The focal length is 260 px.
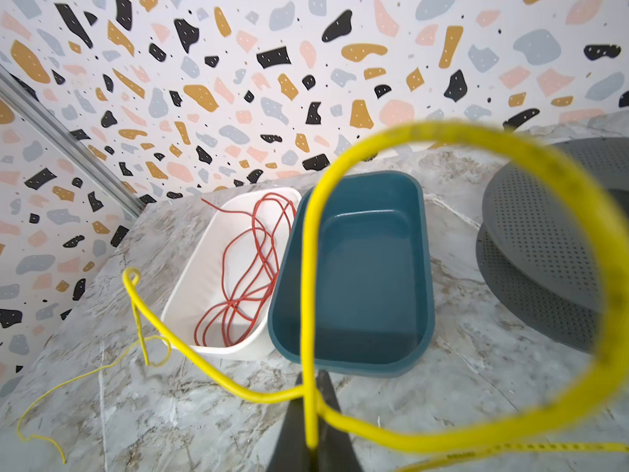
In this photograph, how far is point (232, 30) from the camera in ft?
1.313

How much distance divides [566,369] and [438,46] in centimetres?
39.0

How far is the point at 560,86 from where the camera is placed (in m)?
0.386

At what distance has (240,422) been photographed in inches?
11.57

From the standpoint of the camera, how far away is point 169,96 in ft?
1.618

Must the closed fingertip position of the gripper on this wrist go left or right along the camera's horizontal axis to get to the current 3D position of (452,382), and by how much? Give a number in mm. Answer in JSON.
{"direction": "right", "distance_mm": 131}

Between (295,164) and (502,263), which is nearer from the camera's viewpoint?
(502,263)

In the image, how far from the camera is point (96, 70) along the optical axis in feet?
1.564

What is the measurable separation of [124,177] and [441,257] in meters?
0.743

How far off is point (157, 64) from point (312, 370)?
1.832ft

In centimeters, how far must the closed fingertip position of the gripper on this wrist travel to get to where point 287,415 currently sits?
2.3

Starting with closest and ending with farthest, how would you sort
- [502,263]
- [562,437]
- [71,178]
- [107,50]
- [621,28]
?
[562,437] → [502,263] → [621,28] → [107,50] → [71,178]

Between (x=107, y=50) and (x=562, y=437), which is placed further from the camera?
(x=107, y=50)

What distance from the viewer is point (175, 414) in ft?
1.064

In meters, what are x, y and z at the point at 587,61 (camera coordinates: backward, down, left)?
(-0.360, -0.222, -0.369)

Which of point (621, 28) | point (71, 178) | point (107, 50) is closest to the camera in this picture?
point (621, 28)

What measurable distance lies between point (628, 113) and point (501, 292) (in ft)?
1.092

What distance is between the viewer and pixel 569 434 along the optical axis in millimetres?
207

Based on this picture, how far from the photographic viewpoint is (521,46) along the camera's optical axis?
0.360 metres

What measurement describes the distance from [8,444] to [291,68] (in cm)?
67.4

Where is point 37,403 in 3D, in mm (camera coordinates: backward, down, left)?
(-412, 244, 433)

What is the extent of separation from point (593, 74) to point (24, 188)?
3.282ft

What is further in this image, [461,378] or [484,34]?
[484,34]

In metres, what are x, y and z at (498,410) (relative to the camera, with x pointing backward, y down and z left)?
(-0.229, 0.139, -0.157)

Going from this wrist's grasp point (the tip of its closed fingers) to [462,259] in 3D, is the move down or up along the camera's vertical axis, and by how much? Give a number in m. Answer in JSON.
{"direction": "up", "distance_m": 0.023}

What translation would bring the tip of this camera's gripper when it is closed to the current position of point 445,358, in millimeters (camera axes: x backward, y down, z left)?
(-170, 64, -132)

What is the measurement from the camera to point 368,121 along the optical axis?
0.471m
